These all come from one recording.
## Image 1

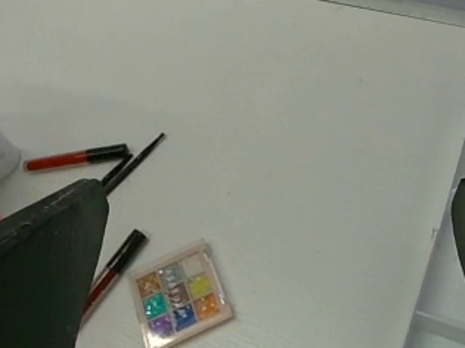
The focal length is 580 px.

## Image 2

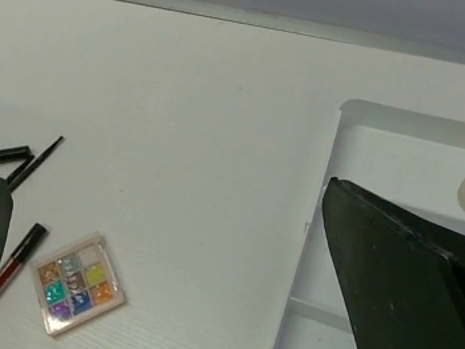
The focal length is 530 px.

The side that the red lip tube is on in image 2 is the left.
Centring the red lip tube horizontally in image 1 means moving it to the right.
